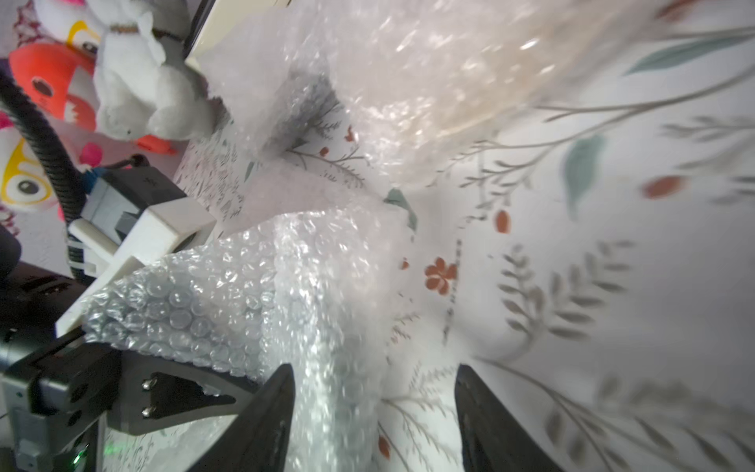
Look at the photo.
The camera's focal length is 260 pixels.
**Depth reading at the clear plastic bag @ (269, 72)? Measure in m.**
0.222 m

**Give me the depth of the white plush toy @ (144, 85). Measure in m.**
0.362 m

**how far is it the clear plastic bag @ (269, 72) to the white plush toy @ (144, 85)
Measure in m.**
0.276 m

